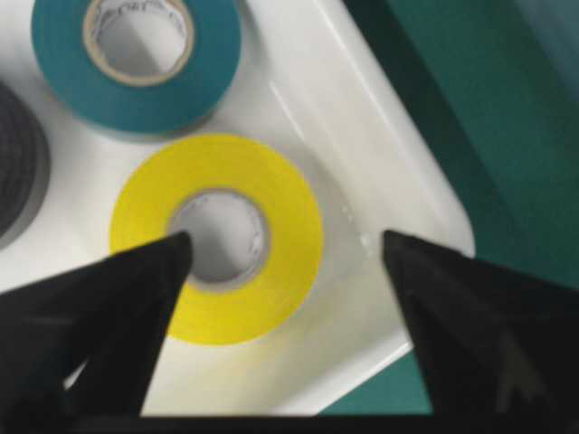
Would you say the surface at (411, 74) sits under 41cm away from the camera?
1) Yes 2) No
1
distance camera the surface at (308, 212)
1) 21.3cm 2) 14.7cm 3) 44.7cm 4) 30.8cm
1
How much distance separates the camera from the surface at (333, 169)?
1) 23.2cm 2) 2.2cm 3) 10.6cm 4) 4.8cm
1
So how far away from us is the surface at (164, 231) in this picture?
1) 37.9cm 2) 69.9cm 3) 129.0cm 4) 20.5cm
4
